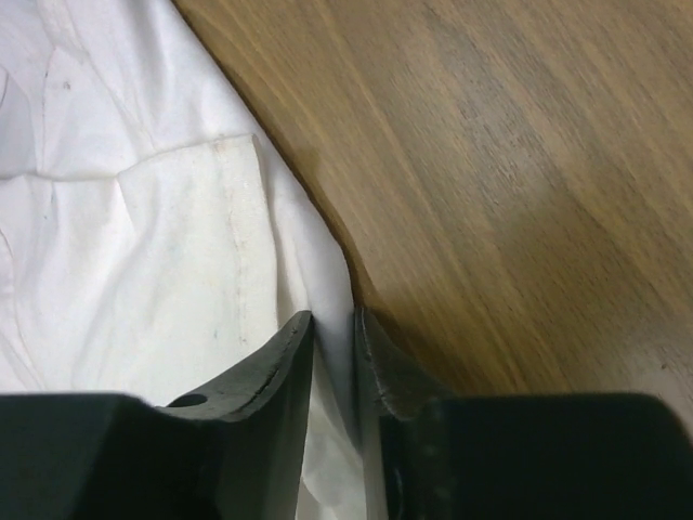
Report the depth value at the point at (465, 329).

135 millimetres

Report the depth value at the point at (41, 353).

218 millimetres

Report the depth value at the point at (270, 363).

94 millimetres

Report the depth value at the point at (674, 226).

108 millimetres

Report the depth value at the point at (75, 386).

210 millimetres

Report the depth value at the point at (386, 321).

147 millimetres

